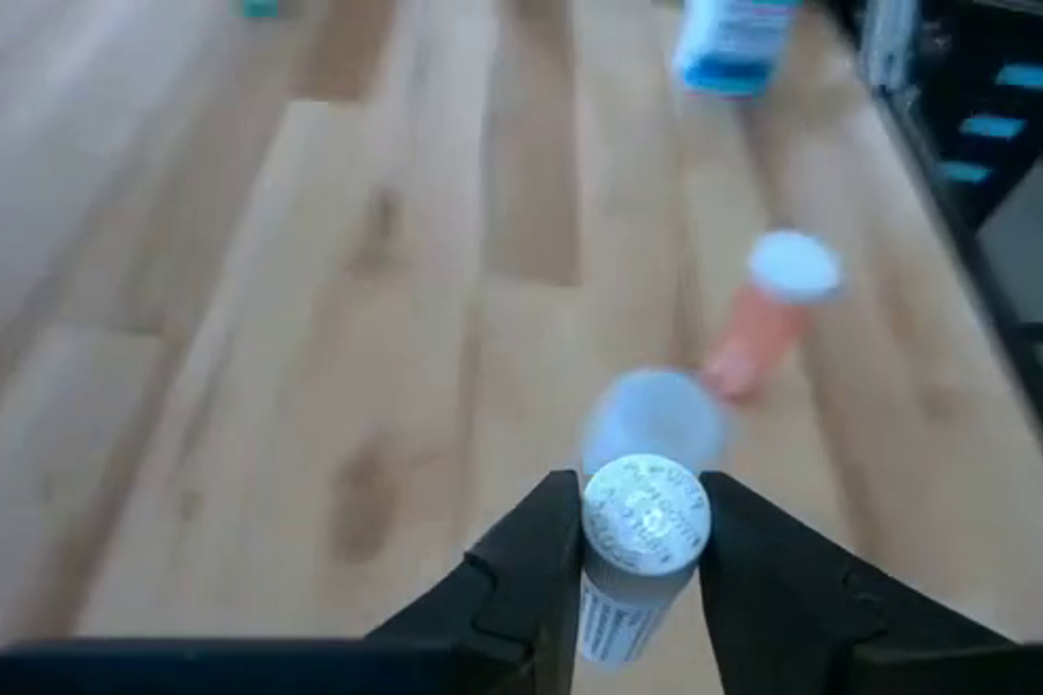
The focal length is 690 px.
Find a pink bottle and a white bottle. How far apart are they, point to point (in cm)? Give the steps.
Pink bottle: at (791, 263), depth ≈ 20.9 cm
White bottle: at (726, 64), depth ≈ 36.4 cm
Difference in the image plane ≈ 13.5 cm
Depth difference = 36.4 - 20.9 = 15.5 cm
Distance = √(difference in the image plane² + depth difference²) = √(13.5² + 15.5²) = 20.6 cm
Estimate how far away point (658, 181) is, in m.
0.32
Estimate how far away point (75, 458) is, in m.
0.20
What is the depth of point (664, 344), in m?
0.26
